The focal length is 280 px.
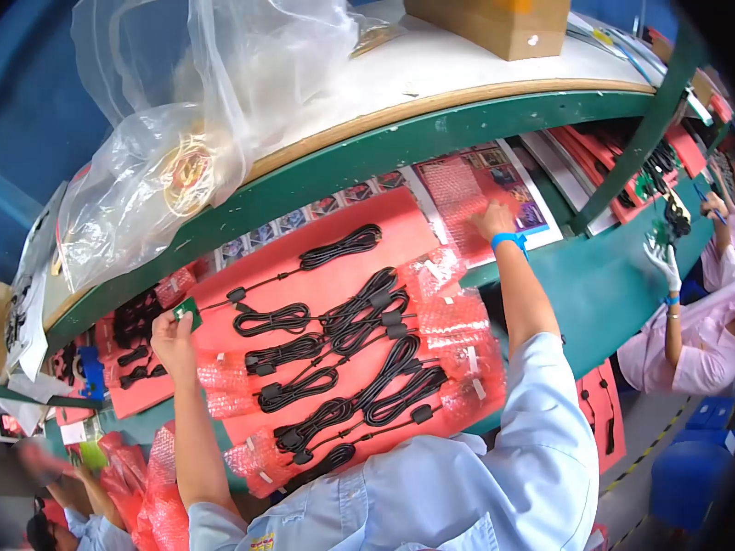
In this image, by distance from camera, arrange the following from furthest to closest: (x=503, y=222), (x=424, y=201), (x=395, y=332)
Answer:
(x=424, y=201) > (x=503, y=222) > (x=395, y=332)

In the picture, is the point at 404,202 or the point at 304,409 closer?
the point at 304,409

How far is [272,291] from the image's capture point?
47.5 cm

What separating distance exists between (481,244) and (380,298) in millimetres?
326

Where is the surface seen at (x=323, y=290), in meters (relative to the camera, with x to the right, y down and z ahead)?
(-0.073, 0.025, 0.467)

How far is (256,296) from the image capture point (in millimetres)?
478

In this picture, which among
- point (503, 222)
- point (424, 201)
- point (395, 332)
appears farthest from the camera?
point (424, 201)

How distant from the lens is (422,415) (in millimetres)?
388

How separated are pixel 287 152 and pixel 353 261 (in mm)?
298

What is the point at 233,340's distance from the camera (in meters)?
0.465

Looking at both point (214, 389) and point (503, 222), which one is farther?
point (503, 222)

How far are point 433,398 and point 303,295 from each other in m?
0.272

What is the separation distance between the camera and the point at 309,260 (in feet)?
1.542

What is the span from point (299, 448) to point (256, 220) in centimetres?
37.0

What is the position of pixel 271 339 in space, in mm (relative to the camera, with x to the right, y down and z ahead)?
(-161, 108, 452)

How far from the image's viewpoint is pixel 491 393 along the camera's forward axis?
40.1 centimetres

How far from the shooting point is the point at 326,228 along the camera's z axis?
486 millimetres

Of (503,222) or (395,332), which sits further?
(503,222)

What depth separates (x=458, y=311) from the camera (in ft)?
1.410

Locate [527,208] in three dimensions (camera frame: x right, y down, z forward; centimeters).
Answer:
(40.6, -16.9, 61.6)

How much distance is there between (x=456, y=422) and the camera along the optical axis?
382 millimetres

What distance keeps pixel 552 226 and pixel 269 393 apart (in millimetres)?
719

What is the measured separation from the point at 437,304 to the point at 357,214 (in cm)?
20.6
